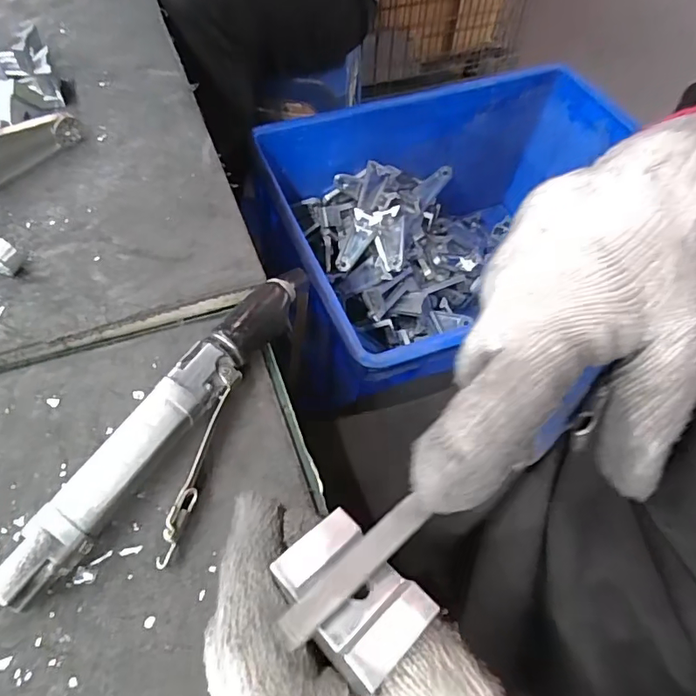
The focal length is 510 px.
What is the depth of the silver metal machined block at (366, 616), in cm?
16.0
